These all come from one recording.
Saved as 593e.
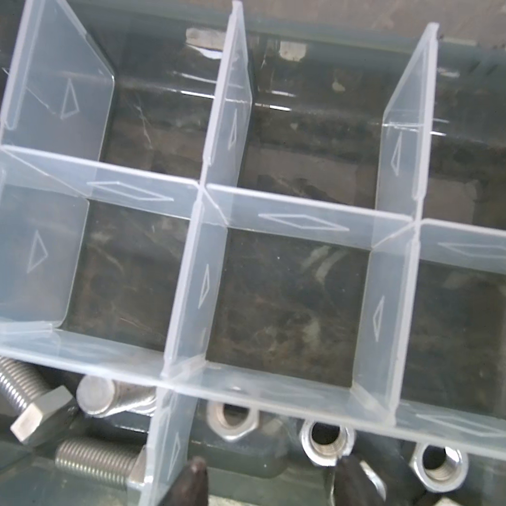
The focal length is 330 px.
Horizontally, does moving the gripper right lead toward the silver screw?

no

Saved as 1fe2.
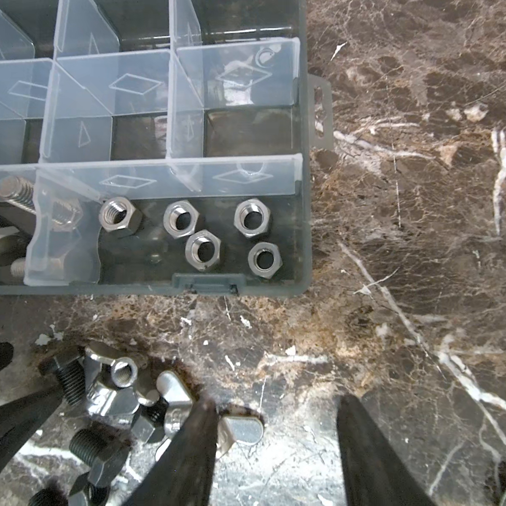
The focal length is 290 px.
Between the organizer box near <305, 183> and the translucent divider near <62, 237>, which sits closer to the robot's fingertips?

the organizer box

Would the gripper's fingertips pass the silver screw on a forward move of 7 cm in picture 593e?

yes

